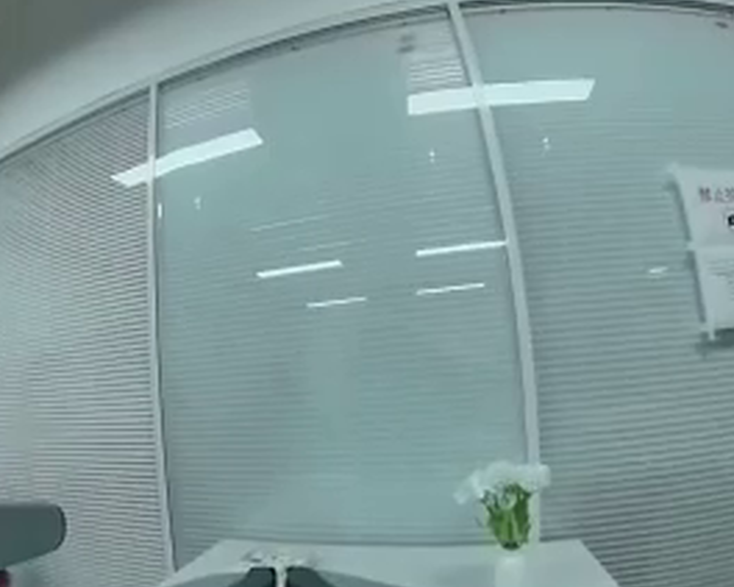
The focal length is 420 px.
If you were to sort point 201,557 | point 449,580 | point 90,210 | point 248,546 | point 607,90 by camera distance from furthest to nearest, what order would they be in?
point 90,210
point 607,90
point 248,546
point 201,557
point 449,580

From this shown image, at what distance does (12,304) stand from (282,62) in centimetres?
141.6

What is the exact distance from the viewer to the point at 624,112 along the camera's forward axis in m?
1.185

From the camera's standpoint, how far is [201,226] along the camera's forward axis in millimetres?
1284

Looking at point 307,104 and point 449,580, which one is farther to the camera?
point 307,104

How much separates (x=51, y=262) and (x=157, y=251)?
0.520 meters

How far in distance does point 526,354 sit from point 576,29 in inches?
41.81

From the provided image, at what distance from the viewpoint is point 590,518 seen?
3.197 feet

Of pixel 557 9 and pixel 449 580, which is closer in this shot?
pixel 449 580

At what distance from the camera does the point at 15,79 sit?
1.622 m

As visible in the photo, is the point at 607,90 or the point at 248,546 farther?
the point at 607,90

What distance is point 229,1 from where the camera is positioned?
1.479 m

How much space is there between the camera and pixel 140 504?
1123 millimetres

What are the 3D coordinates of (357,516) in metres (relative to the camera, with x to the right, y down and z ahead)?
(-0.009, 0.602, 1.050)

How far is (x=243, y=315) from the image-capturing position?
120.5 centimetres

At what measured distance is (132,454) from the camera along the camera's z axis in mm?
1160

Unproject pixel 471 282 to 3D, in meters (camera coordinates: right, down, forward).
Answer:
(0.278, -0.032, 1.141)

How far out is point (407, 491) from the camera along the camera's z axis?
104.9 cm

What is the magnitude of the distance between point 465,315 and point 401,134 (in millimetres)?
560

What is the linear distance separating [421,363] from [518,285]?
326 millimetres

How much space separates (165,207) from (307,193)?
0.501 m

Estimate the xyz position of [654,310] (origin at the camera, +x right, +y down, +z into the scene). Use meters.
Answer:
(0.774, 0.023, 1.067)

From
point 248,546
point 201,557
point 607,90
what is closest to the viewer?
point 201,557
